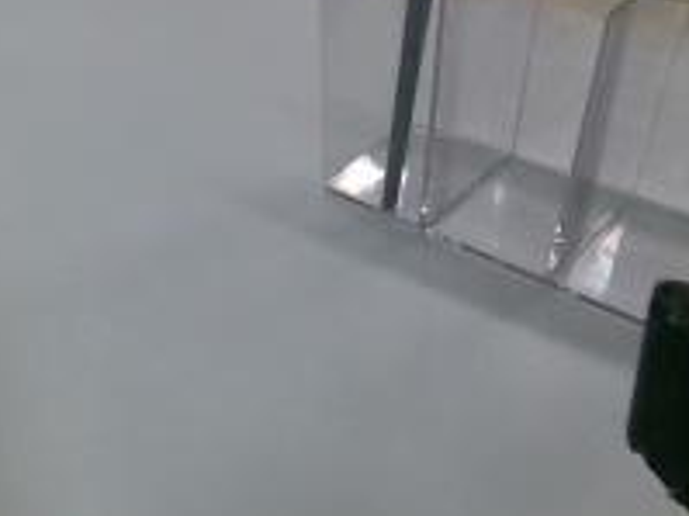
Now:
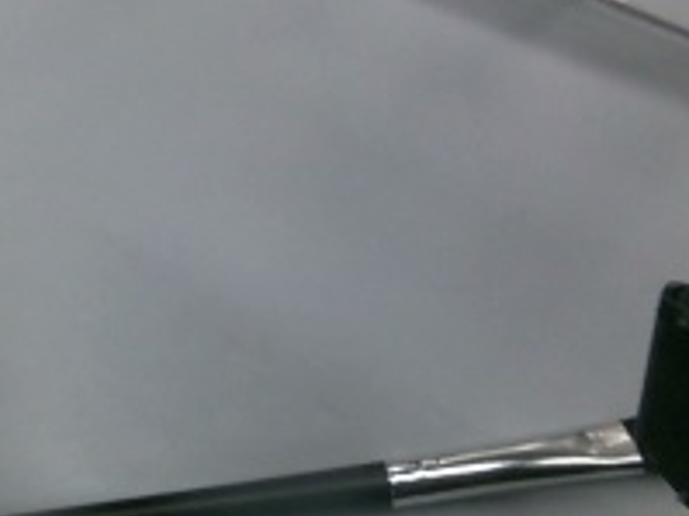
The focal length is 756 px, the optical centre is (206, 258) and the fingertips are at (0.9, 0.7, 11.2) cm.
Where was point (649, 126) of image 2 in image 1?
[616, 393]
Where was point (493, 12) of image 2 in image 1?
[480, 297]
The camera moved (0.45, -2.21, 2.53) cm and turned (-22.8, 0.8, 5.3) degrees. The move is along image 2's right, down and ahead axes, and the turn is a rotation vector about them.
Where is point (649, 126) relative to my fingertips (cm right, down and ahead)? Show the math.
Match in image 1: (616, 393)
Lens distortion: small
Corrected for the turn = (616, 393) rotated by (22.8, -0.8, -5.3) degrees = (607, 49)
Disparity in y = 49 - 126 = -77 px
Pixels from centre = 49 - 258 = -209 px
Depth = (focal length × move down - pixels from centre × move ahead) / disparity = (756 × (-2.21) - (-209) × 2.53) / (-77) = (-1670.76 - (-528.77)) / (-77) = -1141.99 / (-77) = 14.8 cm
Right of the camera = (x - centre x) × depth / focal length = (649 - 206) × 14.8 / 756 = 8.7 cm
Down from the camera = (y - centre y) × depth / focal length = (126 - 258) × 14.8 / 756 = -2.6 cm
From the fingertips = (right, down, depth) - fingertips = (8.7, -2.6, 14.8) - (0.9, 0.7, 11.2) = (7.8, -3.3, 3.6) cm
Between the fingers? no
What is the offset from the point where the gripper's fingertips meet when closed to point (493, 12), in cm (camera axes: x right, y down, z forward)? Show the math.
Match in image 1: (480, 297)
Lens distortion: small
Corrected for the turn = (480, 297) rotated by (22.8, -0.8, -5.3) degrees = (474, -42)
Disparity in y = -42 - 12 = -54 px
Pixels from centre = -42 - 258 = -300 px
Depth = (focal length × move down - pixels from centre × move ahead) / disparity = (756 × (-2.21) - (-300) × 2.53) / (-54) = (-1670.76 - (-759)) / (-54) = -911.76 / (-54) = 16.9 cm
Right of the camera = (x - centre x) × depth / focal length = (493 - 206) × 16.9 / 756 = 6.4 cm
Down from the camera = (y - centre y) × depth / focal length = (12 - 258) × 16.9 / 756 = -5.5 cm
From the fingertips = (right, down, depth) - fingertips = (6.4, -5.5, 16.9) - (0.9, 0.7, 11.2) = (5.5, -6.2, 5.7) cm
Between the fingers? no
